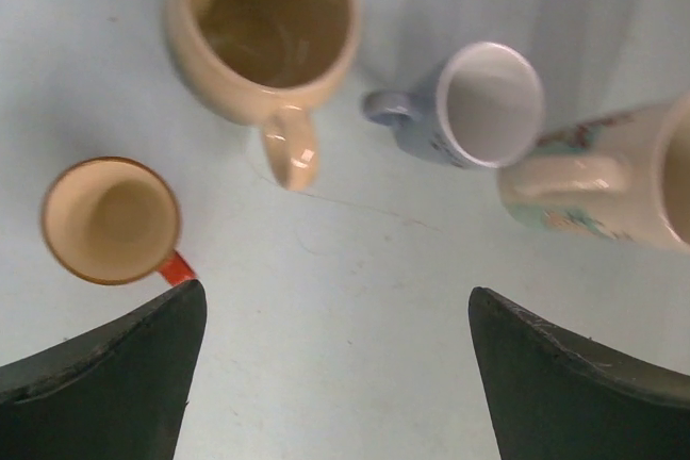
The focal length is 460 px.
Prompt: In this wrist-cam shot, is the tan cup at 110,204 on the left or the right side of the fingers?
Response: left

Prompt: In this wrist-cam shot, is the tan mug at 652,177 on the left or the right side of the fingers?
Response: right

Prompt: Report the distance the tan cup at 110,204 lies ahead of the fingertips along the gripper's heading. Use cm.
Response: 9.9

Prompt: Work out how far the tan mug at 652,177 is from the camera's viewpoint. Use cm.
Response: 23.4

